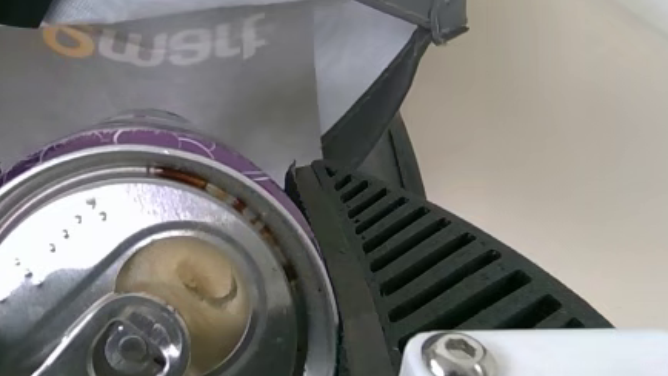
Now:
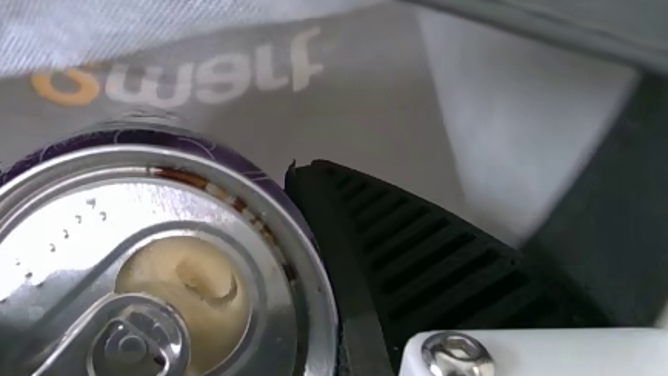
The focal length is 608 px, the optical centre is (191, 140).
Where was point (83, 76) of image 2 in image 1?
[82, 36]
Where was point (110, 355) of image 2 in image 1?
moved
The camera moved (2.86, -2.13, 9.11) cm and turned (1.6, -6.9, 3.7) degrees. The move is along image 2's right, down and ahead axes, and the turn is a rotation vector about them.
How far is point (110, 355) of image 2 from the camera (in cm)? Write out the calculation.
Same point in image 1: it moved, so can't triangulate
Depth ≈ 7.9 cm
